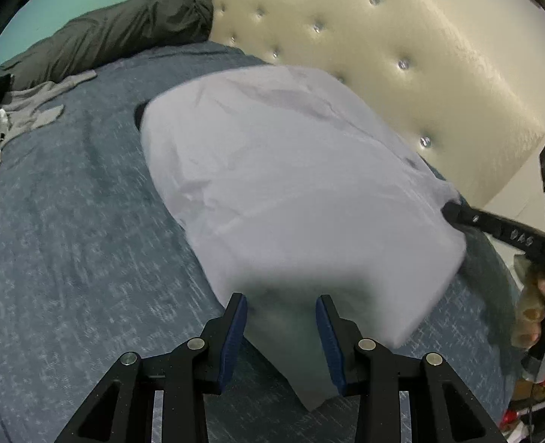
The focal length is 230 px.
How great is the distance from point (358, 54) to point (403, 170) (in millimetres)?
292

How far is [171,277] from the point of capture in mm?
163

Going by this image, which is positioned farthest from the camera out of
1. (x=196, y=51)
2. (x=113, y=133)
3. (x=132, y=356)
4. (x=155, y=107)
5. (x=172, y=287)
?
(x=196, y=51)

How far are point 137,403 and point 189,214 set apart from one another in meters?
0.13

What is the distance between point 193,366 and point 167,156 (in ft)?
0.58

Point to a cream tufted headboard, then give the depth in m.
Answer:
(392, 56), 0.279 m

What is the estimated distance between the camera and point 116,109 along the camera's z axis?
313mm

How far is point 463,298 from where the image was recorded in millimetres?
174

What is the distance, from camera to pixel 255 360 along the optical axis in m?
0.13

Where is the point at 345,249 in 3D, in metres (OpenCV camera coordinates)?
(0.047, 0.018, 0.143)

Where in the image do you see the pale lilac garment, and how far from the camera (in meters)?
(279, 169), 0.169 meters

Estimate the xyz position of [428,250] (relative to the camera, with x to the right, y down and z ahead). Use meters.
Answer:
(0.121, 0.021, 0.150)

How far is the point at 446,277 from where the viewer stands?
141 mm

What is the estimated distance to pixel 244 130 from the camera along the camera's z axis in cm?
19.1

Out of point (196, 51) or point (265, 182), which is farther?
point (196, 51)

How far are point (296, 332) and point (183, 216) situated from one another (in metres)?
0.12

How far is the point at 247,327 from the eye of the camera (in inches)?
4.97

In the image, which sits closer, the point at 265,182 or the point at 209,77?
the point at 265,182

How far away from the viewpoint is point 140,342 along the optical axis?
5.07 inches

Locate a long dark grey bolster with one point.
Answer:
[121, 29]
